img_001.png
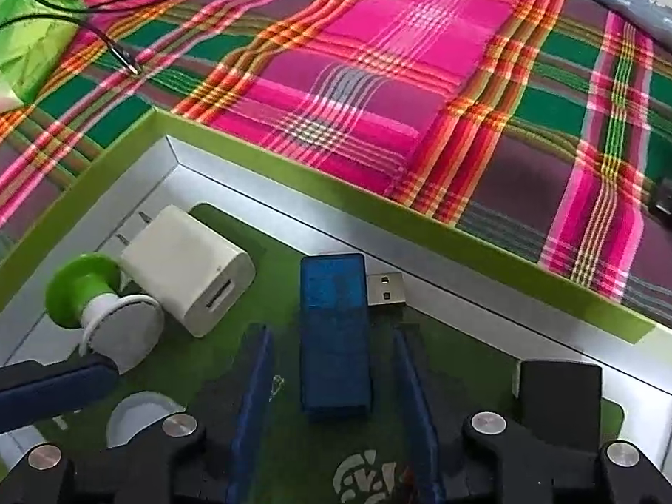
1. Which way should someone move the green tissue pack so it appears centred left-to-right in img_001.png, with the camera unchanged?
right
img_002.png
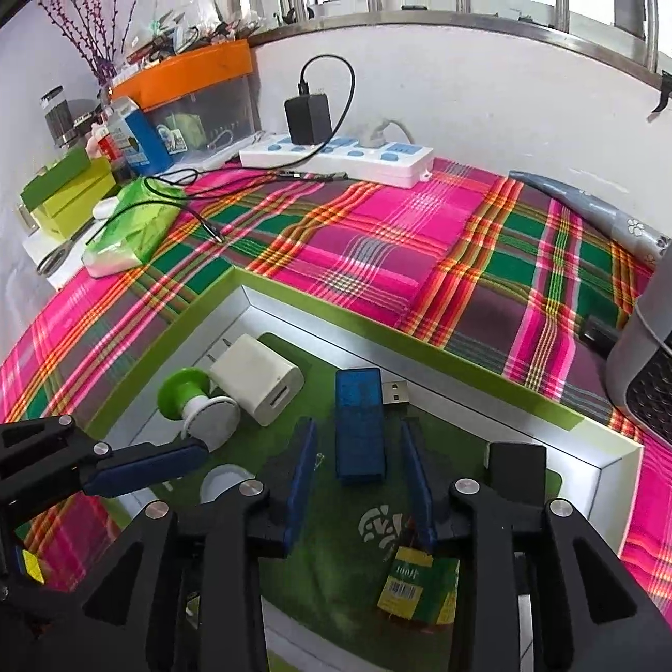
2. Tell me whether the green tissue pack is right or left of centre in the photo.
left
